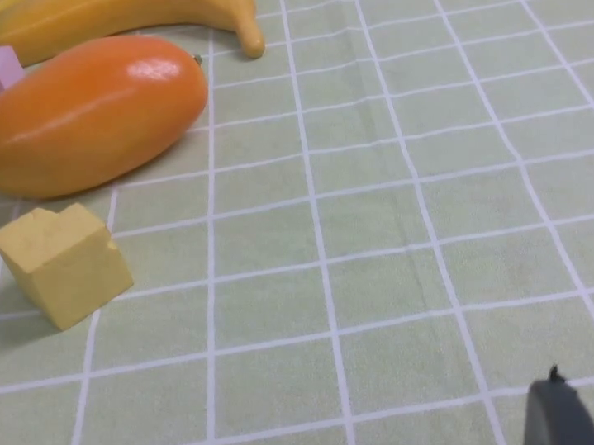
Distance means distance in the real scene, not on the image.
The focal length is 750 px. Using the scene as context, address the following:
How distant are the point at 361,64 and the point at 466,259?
0.549 feet

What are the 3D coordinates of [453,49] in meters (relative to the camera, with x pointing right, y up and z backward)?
(0.088, 0.097, -0.423)

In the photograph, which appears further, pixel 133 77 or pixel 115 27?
pixel 115 27

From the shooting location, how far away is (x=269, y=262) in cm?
32.0

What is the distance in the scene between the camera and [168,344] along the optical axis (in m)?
0.294

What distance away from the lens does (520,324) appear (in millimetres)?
272

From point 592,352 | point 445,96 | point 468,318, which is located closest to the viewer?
point 592,352

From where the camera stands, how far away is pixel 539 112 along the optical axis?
1.205 ft

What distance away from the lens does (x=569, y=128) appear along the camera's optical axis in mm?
354

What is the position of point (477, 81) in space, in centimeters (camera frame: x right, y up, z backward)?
(9.5, 7.4, -39.6)

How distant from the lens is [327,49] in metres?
0.445

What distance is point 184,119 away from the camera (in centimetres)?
37.5

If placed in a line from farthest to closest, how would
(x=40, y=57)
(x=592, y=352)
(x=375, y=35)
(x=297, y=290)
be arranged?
1. (x=40, y=57)
2. (x=375, y=35)
3. (x=297, y=290)
4. (x=592, y=352)

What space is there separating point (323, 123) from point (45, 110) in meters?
0.134

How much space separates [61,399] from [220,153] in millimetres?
153

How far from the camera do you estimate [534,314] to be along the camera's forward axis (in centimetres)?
27.5

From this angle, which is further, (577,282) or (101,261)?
(101,261)

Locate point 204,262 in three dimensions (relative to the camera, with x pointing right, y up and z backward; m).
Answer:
(-0.040, -0.017, -0.327)

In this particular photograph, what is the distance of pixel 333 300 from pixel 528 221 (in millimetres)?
90

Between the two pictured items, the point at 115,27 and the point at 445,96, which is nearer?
the point at 445,96

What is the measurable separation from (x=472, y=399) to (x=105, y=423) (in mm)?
131

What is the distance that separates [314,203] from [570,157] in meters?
0.118

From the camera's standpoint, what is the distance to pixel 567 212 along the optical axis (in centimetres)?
31.2
